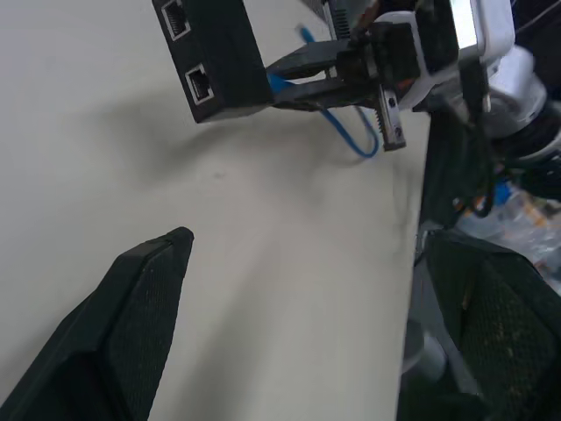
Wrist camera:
far object the surface at [487, 355] vs the surface at [514, 105]: surface at [514, 105]
far object the surface at [105, 120] vs the surface at [532, 106]: surface at [532, 106]
range to the surface at [255, 281] (meters): 0.19
